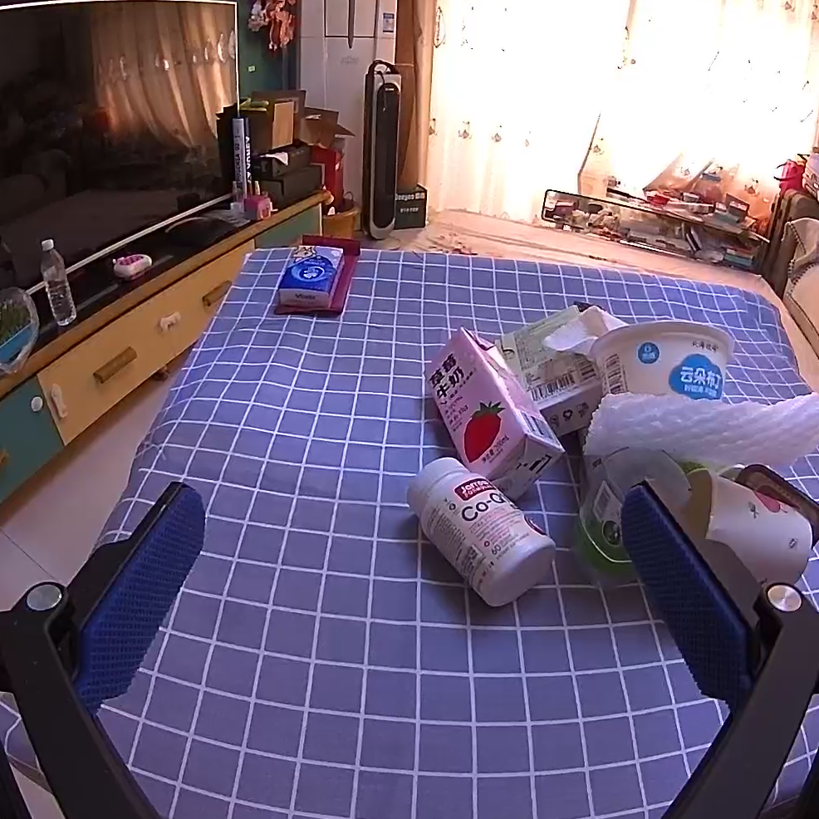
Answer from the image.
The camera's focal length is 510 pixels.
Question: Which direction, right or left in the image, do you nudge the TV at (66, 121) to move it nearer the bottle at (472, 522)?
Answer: right

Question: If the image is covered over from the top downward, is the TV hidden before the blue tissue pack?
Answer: yes

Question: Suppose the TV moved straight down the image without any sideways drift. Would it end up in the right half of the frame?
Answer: no

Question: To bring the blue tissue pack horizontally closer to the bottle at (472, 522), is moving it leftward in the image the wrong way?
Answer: yes

